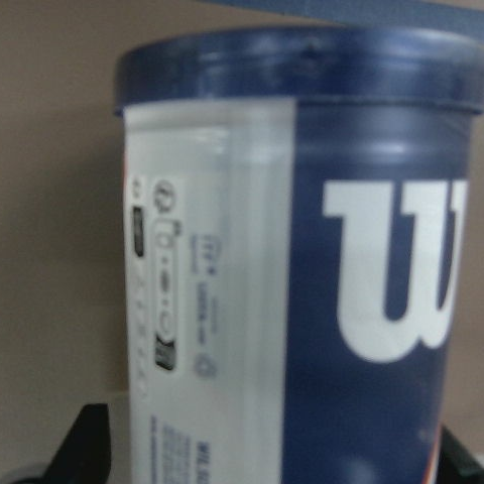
Question: sideways + vertical offset from gripper axis to the can
Answer: In the wrist camera view, aligning the jaws with the can takes a move of 0.3 cm right and 8.1 cm up.

Question: The can — depth?
Answer: The z-distance from the camera to the can is 8.1 cm.

